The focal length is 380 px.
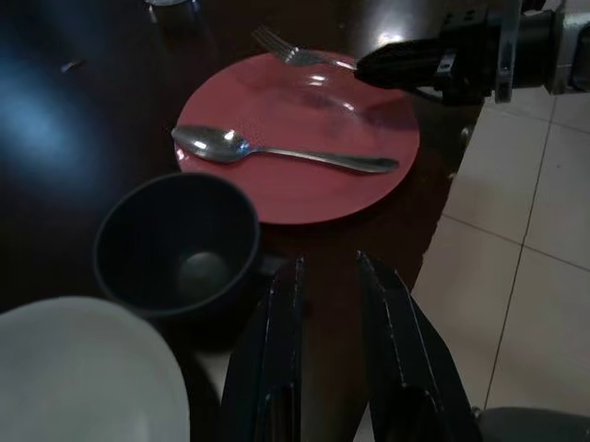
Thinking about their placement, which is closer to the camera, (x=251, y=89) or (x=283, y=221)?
(x=283, y=221)

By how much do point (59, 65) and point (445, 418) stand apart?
51.5cm

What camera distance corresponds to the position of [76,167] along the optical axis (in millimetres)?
337

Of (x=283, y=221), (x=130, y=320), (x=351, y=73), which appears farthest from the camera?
(x=351, y=73)

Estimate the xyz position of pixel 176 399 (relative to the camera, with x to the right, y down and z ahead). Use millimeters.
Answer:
(-58, 83, 174)

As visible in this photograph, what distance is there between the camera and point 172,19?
1.542ft

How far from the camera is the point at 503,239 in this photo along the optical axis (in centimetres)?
102.0

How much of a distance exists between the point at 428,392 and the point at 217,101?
0.340 metres

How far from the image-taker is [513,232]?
103.2 centimetres

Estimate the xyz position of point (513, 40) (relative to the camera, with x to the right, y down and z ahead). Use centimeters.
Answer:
(13.5, -11.3, 24.0)

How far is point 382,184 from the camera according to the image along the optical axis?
29.5 centimetres

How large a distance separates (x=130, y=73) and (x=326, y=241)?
30.5 centimetres

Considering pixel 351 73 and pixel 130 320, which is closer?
pixel 130 320

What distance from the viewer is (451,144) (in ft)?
1.073

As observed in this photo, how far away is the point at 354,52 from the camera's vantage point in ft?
1.380

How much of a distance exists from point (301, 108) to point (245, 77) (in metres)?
0.069

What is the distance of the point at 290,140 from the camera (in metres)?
0.334

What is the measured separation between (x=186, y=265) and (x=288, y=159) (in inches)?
4.94

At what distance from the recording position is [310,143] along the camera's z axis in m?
0.332

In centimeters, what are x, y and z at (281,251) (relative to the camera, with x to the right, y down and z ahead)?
(-1.4, 2.4, 27.3)

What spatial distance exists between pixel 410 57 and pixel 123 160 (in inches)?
10.23

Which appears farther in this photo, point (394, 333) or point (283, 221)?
point (283, 221)

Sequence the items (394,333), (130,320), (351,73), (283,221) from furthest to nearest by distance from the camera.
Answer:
(351,73)
(283,221)
(130,320)
(394,333)
